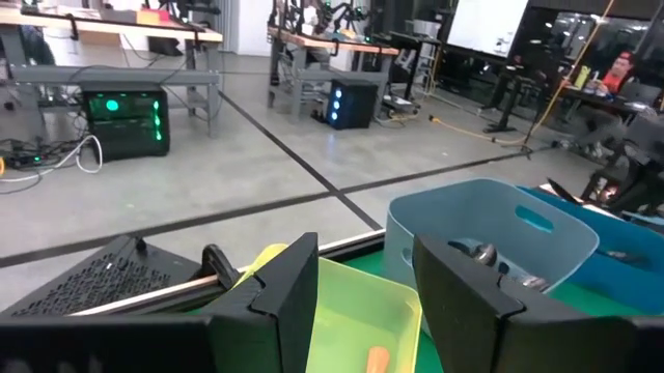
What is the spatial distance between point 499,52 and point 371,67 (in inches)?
84.99

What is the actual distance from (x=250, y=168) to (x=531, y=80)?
3010 mm

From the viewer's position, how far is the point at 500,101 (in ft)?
15.676

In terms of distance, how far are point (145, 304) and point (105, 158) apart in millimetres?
2338

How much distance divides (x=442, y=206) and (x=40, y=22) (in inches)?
93.67

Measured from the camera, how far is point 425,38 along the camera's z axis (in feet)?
12.013

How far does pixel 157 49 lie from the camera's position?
3074 millimetres

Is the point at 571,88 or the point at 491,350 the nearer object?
the point at 491,350

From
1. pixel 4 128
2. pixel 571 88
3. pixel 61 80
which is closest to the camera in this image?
pixel 61 80

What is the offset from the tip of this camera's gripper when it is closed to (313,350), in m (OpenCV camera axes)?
(-0.033, 0.154, 0.249)

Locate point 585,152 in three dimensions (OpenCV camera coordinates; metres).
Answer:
(2.777, -0.409, 3.693)

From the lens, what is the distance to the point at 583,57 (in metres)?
3.525

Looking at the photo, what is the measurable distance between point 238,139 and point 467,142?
2400 millimetres

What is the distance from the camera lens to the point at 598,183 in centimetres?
228.5

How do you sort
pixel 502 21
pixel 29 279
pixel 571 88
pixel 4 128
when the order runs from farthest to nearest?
pixel 502 21
pixel 571 88
pixel 4 128
pixel 29 279

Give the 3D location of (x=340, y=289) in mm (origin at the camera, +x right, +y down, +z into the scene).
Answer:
(6, 118, 395)

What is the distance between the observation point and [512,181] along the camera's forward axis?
2.910 metres

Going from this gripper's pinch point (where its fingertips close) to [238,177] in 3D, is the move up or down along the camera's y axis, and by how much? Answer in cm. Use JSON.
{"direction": "up", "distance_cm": 10.0}

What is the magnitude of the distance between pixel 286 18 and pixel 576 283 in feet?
10.788

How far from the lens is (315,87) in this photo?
11.562 feet

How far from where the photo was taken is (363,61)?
11.942 feet

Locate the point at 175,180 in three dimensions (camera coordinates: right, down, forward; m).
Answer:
(-1.023, -0.056, 2.144)

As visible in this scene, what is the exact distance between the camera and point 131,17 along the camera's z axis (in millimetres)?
2237

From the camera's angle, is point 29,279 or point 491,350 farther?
point 29,279

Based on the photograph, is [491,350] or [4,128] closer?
[491,350]

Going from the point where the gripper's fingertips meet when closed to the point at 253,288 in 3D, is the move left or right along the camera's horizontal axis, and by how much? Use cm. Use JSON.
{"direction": "left", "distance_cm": 2.7}

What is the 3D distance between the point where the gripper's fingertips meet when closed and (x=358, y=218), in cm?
197.0
